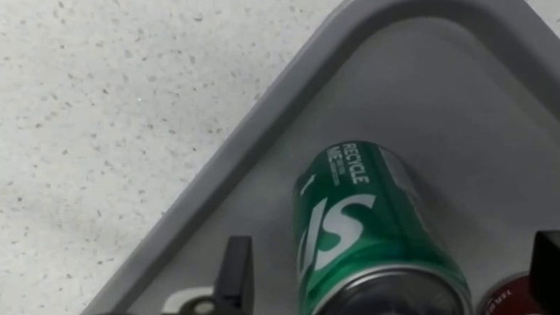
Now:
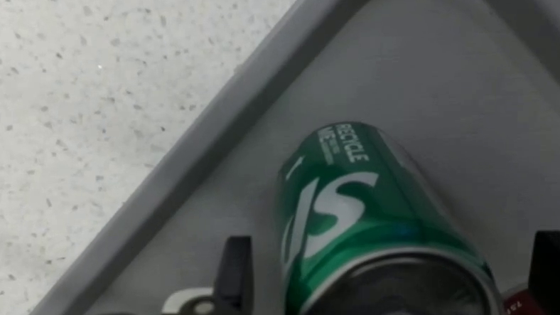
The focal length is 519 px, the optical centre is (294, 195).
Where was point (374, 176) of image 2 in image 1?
[372, 198]
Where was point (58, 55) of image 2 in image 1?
[104, 91]
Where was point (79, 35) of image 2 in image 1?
[122, 74]
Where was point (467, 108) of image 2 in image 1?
[459, 124]
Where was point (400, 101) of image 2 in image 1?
[399, 120]
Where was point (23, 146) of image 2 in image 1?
[76, 167]
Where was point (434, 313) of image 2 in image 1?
[419, 312]
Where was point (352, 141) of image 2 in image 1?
[356, 162]
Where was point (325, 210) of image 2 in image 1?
[332, 230]
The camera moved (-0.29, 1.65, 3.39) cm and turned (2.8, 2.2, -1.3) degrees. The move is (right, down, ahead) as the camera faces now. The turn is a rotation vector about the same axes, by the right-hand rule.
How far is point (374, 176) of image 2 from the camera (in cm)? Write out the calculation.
Same point in image 1: (372, 198)
Lens distortion: small
Without the rotation = (372, 198) rotated by (-2.8, -2.2, 1.3) degrees = (351, 225)
Shift in y = 225 − 176 = 49 px
Pixels from centre = 225 − 195 = 30 px
Depth = (focal length × move down − pixels from centre × move ahead) / shift = (519 × 1.65 − 30 × 3.39) / 49 = (856.35 − 101.7) / 49 = 754.65 / 49 = 15.4 cm
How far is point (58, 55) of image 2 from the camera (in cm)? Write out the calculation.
Same point in image 1: (104, 91)
Lens distortion: small
Without the rotation = (104, 91) rotated by (-2.8, -2.2, 1.3) degrees = (85, 111)
Shift in y = 111 − 55 = 56 px
Pixels from centre = 111 − 195 = -84 px
Depth = (focal length × move down − pixels from centre × move ahead) / shift = (519 × 1.65 − (-84) × 3.39) / 56 = (856.35 − (-284.76)) / 56 = 1141.11 / 56 = 20.4 cm
